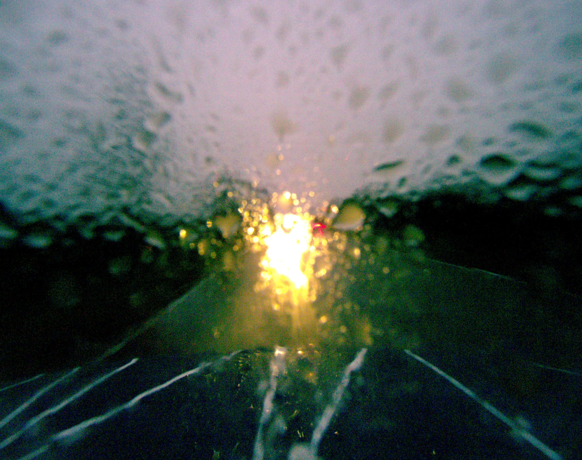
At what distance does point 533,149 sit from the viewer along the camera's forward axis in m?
11.1

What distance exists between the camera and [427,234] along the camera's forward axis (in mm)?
16921

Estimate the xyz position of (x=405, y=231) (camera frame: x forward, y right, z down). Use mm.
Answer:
(20411, 9271, 114)

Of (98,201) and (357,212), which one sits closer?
(98,201)

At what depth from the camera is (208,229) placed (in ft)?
68.4

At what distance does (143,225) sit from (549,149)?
17.4 metres

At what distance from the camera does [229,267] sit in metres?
9.50

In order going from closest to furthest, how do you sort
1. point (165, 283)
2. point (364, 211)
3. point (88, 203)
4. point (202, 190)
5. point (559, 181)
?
1. point (165, 283)
2. point (88, 203)
3. point (559, 181)
4. point (202, 190)
5. point (364, 211)

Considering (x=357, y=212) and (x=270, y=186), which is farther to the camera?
(x=270, y=186)

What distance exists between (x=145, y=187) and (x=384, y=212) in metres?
22.8

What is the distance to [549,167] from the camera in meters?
12.3

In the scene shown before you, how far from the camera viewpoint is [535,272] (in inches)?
323

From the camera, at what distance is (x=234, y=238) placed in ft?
86.9

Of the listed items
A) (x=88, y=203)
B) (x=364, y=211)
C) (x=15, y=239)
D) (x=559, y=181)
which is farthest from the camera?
(x=364, y=211)

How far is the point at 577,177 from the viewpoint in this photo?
36.8 ft

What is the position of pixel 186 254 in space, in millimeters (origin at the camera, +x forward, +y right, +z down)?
(14313, -6217, 1443)

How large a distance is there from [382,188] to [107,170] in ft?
107

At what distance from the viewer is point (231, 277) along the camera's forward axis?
7806 millimetres

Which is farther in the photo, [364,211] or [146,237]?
[364,211]

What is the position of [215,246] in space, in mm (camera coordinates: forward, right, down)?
(17560, -5488, 1161)

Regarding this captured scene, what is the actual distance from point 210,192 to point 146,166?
1699cm

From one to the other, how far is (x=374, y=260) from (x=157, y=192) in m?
10.2

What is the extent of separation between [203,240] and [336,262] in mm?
10603
